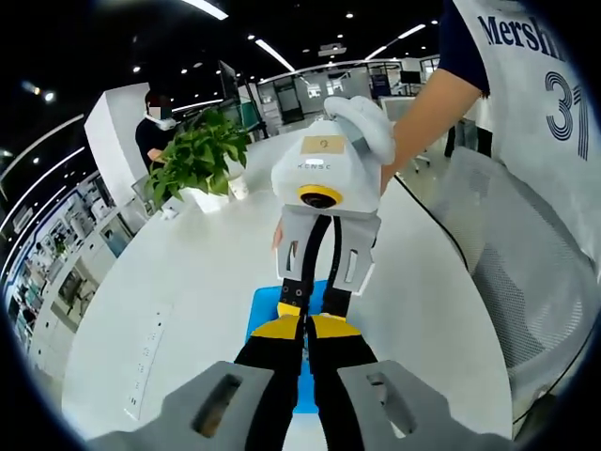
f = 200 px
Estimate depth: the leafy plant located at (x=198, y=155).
47.1 centimetres

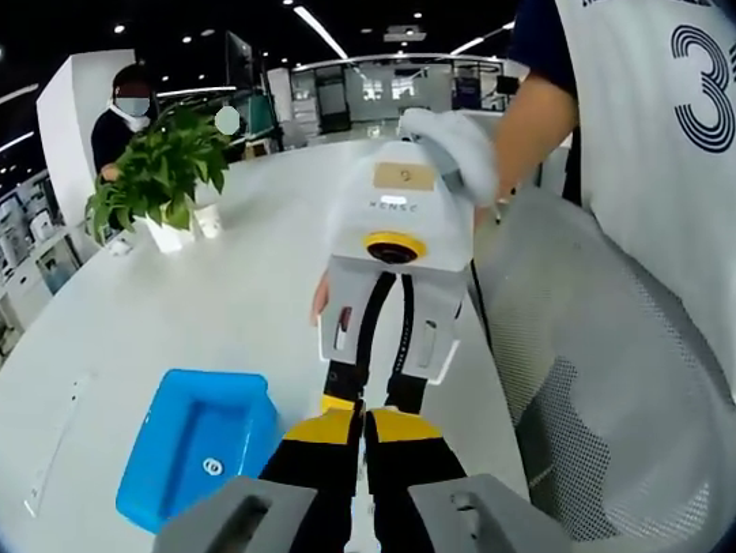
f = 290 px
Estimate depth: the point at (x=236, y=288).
43.6 centimetres

